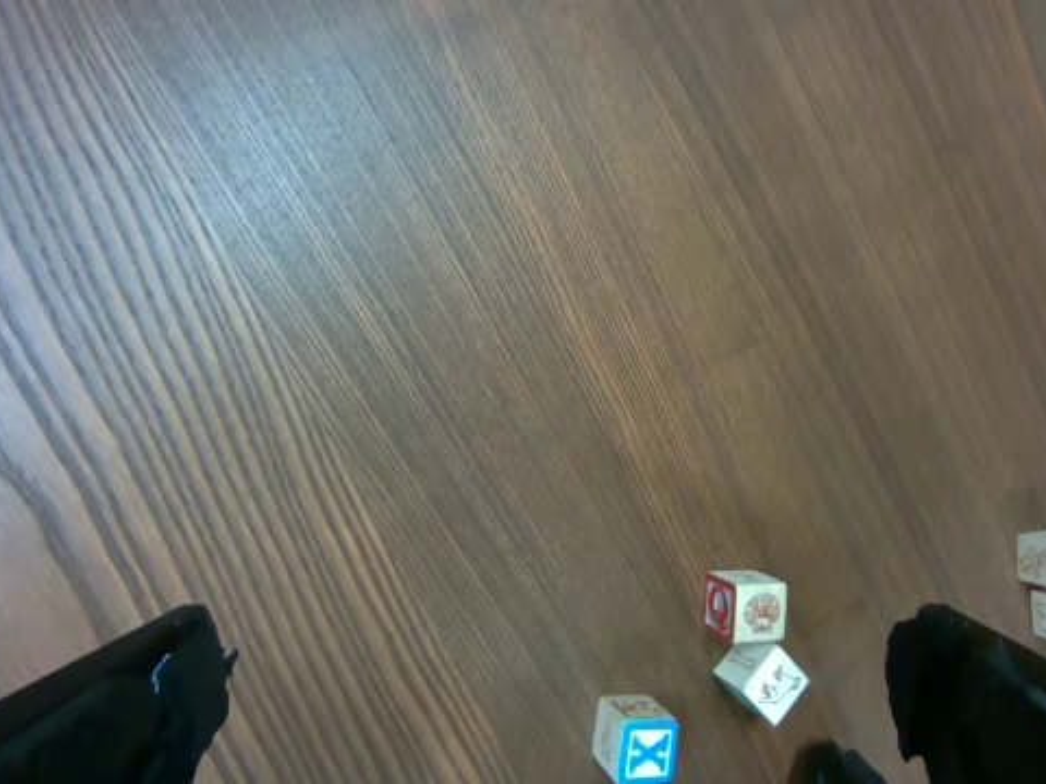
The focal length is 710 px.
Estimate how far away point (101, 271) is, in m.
0.282
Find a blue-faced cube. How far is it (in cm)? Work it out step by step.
Location: (637, 737)
Edges: (593, 739), (678, 739)
Span in the image = 678 − 593 = 85 px
Actual span ≈ 4.1 cm
Depth = focal length × actual span ÷ span in the image = 710 × 4.1 ÷ 85 = 34.2 cm
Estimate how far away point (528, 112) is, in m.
0.345
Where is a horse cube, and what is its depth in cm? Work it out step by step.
Location: (757, 671)
Edges: (743, 699), (783, 651)
Span in the image = √((783 − 743)² + (699 − 651)²) = 62 px
Actual span ≈ 3.2 cm
Depth = focal length × actual span ÷ span in the image = 710 × 3.2 ÷ 62 = 36.6 cm
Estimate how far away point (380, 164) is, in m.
0.320
